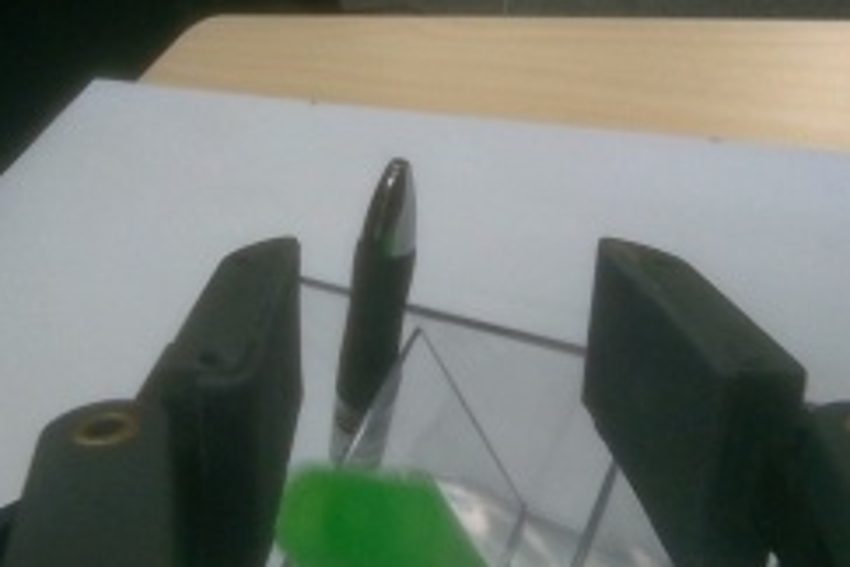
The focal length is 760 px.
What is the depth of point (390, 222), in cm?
13.4
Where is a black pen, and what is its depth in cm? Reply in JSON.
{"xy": [386, 243], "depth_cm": 13.3}
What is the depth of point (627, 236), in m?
0.27
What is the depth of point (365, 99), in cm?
42.1
